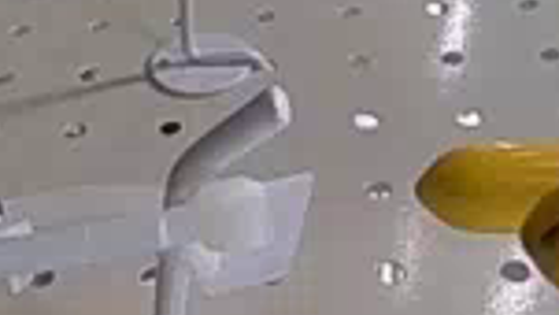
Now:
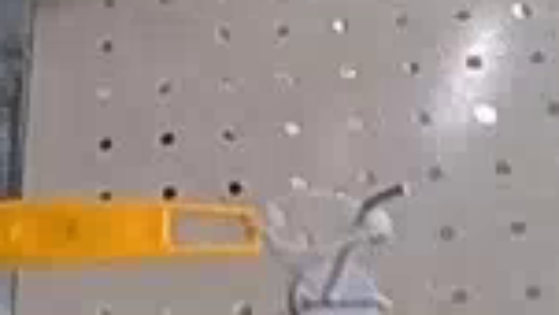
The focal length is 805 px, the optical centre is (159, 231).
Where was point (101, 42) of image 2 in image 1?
out of view
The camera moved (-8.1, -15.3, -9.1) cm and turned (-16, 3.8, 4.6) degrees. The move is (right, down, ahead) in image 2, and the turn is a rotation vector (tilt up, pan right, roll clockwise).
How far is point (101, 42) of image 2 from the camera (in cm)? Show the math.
Match in image 1: out of view, so can't triangulate
Estimated depth ≈ 40.2 cm
